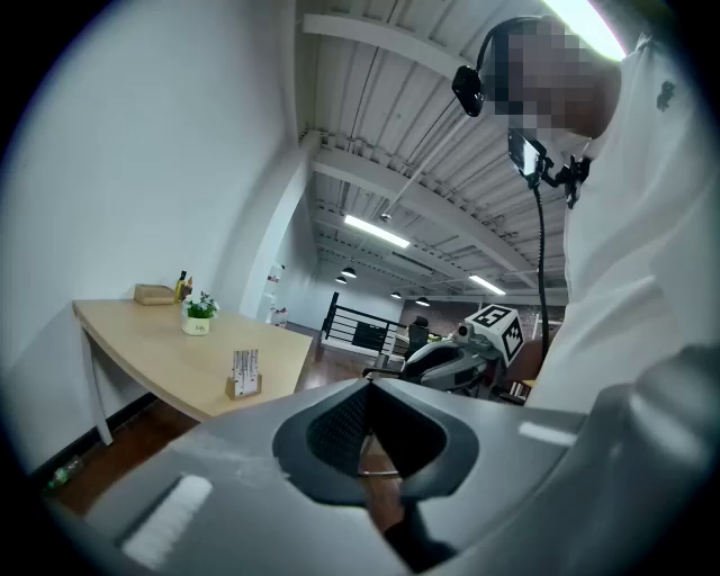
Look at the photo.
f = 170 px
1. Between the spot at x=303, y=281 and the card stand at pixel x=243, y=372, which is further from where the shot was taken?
the spot at x=303, y=281
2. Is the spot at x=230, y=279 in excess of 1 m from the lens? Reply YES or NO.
YES
